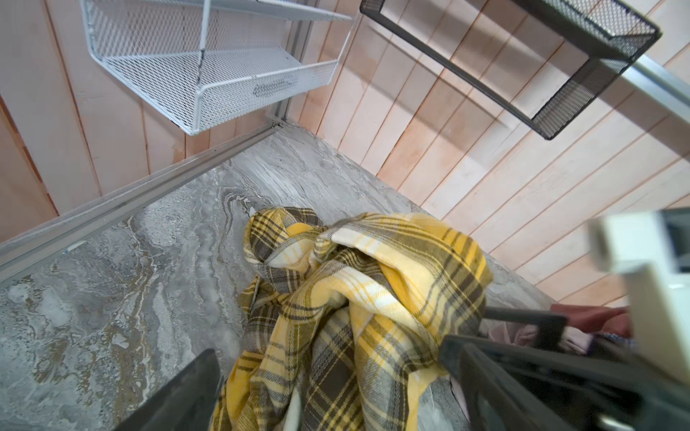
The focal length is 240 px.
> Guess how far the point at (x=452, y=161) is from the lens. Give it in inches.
Around 21.8 inches.
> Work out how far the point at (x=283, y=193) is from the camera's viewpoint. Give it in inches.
16.9 inches from the camera.
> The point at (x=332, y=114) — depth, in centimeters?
The camera is 59.5 centimeters from the point at (x=332, y=114).
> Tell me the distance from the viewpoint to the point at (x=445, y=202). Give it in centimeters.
Approximately 60.5 centimeters.
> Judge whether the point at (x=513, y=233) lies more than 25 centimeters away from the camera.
yes
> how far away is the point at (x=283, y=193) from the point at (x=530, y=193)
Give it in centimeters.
roughly 52.9 centimeters
